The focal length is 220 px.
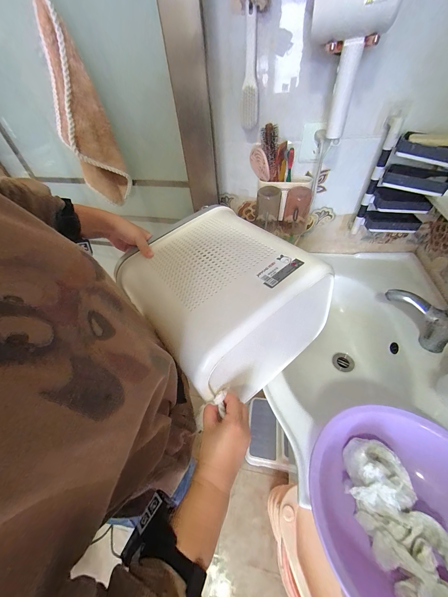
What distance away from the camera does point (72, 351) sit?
0.176 metres

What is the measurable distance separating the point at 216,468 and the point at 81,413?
203mm

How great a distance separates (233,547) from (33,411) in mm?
1227

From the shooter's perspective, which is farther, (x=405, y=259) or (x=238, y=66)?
(x=405, y=259)

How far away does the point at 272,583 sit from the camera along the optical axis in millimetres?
796

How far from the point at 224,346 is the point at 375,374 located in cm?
47.3

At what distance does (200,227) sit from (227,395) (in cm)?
37.1

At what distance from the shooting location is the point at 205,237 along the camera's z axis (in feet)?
1.605

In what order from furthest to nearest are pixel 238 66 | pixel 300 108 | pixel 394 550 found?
pixel 300 108, pixel 238 66, pixel 394 550

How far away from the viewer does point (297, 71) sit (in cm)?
150.9

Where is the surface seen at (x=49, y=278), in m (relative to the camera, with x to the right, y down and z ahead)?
(-0.157, -0.018, 0.197)

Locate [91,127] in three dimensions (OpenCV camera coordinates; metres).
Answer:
(-0.277, -0.357, 0.461)

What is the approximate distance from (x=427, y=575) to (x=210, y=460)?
0.940 ft

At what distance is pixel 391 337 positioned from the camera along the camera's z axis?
0.559 m

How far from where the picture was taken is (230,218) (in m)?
0.530

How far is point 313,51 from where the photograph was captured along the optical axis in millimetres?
401

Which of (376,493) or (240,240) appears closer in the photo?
(376,493)

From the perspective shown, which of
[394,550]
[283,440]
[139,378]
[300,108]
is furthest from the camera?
[283,440]

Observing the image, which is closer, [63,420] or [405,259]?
[63,420]

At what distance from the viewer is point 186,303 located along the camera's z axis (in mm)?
375

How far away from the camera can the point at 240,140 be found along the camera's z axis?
1.782 feet

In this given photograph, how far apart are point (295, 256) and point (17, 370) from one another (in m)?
0.378

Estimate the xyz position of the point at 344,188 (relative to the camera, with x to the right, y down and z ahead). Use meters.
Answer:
(0.317, -0.288, 0.579)
